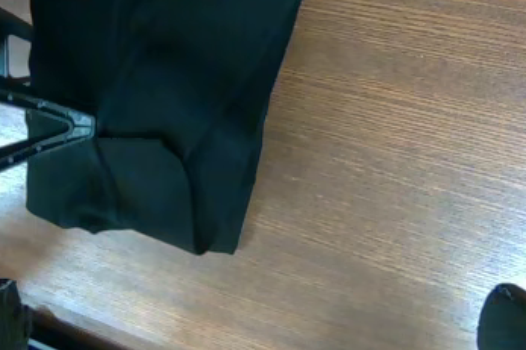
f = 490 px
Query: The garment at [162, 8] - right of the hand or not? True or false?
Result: False.
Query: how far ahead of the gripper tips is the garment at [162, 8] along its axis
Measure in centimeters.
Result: 22.4 centimeters.
